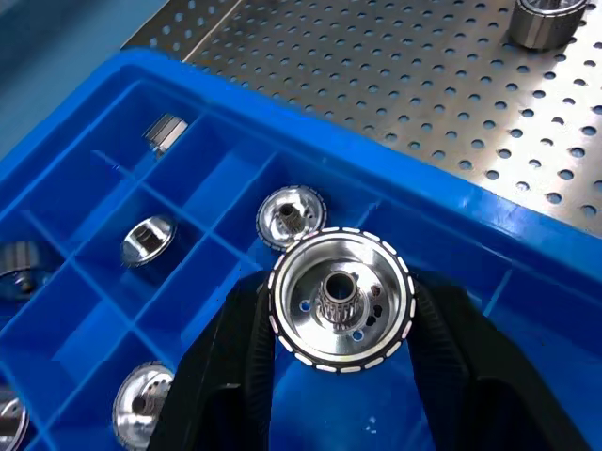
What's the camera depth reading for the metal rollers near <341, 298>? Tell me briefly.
Approximately 9.1 cm.
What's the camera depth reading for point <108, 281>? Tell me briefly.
Approximately 19.1 cm.
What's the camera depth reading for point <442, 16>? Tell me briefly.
Approximately 26.9 cm.
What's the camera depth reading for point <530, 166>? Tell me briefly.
Approximately 20.5 cm.
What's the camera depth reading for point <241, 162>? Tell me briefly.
Approximately 22.9 cm.
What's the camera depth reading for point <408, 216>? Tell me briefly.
Approximately 14.7 cm.
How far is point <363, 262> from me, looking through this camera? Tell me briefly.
Close to 9.5 cm.
